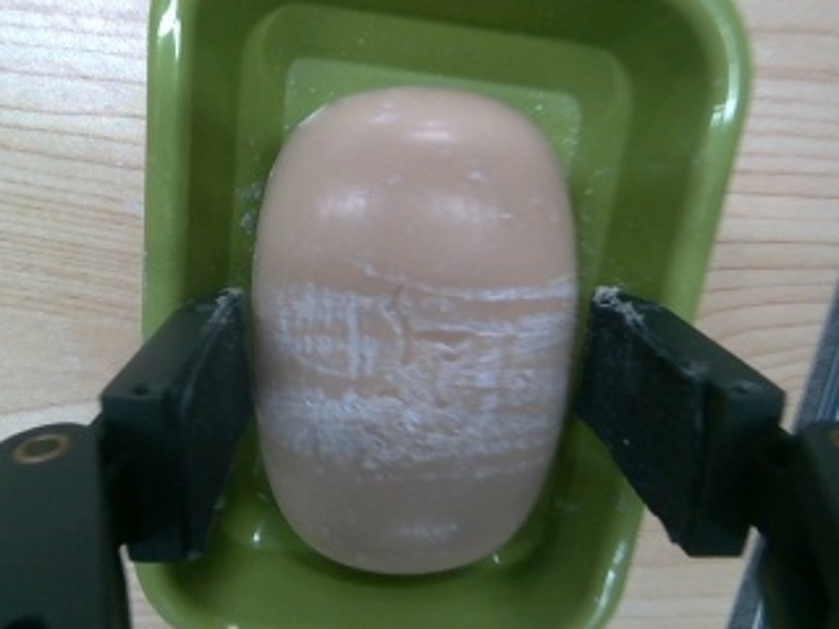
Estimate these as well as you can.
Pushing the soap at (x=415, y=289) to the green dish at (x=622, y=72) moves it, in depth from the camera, farther
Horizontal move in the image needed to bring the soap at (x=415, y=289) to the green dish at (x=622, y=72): right.
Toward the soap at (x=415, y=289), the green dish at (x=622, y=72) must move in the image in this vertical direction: down.
